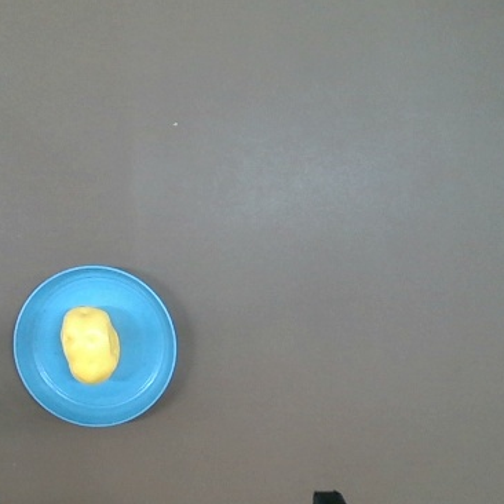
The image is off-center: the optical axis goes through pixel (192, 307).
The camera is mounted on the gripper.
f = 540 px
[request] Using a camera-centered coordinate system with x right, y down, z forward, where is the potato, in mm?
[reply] (-117, 42, 606)
